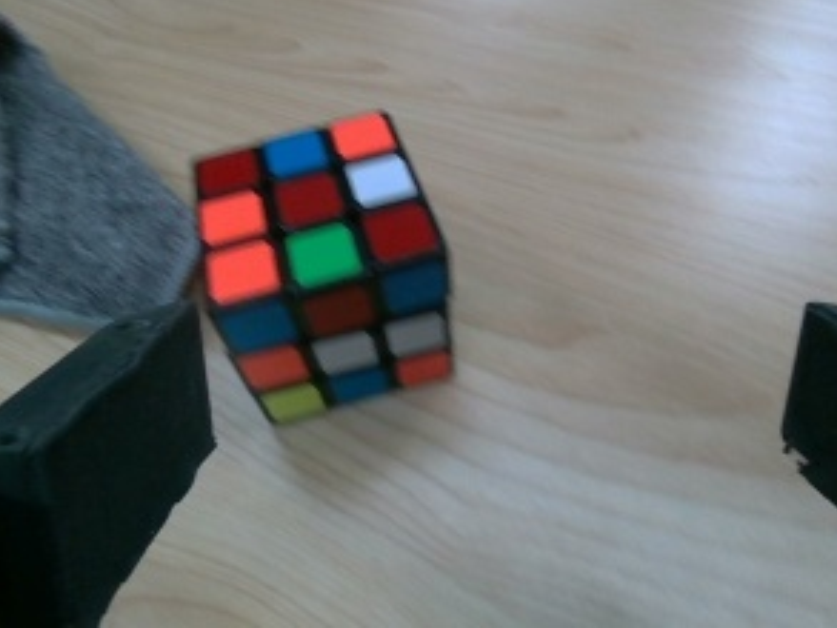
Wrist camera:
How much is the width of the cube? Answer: The physical width of the cube comes out to 5.4 centimeters.
